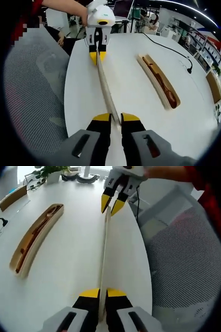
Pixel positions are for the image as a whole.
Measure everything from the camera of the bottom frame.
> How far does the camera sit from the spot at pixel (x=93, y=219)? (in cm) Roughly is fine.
The depth is 22 centimeters.
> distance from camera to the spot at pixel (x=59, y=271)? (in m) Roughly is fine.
That's 0.12 meters.
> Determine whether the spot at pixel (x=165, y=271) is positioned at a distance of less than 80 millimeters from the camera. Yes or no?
No
